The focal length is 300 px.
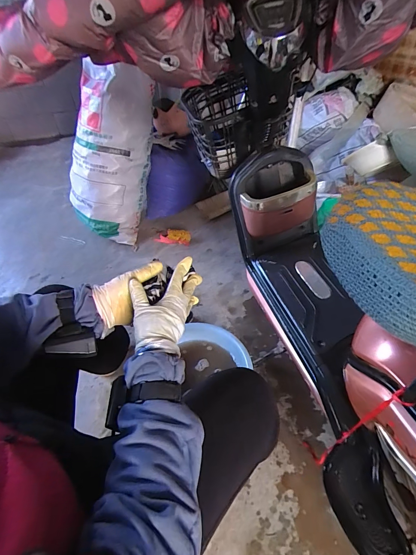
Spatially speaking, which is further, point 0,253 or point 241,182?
point 0,253

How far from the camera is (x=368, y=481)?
22.88 inches

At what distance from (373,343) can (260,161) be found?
0.566m

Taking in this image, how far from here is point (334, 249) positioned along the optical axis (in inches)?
18.92

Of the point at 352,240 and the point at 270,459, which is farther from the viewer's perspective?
the point at 270,459

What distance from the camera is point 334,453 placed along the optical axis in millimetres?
649

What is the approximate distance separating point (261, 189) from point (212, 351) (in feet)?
1.784

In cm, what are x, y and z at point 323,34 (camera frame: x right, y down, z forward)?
(23.3, -49.0, 60.4)

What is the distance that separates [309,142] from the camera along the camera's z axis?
156.3cm

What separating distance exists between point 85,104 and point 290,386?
135.4 centimetres

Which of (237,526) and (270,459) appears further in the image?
(270,459)

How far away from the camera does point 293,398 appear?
0.925m

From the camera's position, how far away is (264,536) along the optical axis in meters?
0.692

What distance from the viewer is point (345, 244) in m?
0.453

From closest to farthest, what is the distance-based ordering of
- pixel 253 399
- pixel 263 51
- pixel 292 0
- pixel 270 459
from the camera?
pixel 253 399 < pixel 292 0 < pixel 263 51 < pixel 270 459

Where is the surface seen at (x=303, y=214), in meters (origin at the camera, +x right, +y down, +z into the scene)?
(0.282, -0.185, 0.883)

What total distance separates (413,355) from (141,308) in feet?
1.438

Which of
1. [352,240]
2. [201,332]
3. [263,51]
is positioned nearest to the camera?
[352,240]

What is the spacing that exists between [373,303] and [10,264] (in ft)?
5.243

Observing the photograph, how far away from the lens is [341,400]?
671 millimetres

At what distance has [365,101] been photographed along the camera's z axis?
1389 millimetres

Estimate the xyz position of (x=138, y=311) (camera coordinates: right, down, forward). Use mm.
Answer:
(-105, 52, 454)

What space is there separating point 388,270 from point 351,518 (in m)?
0.500
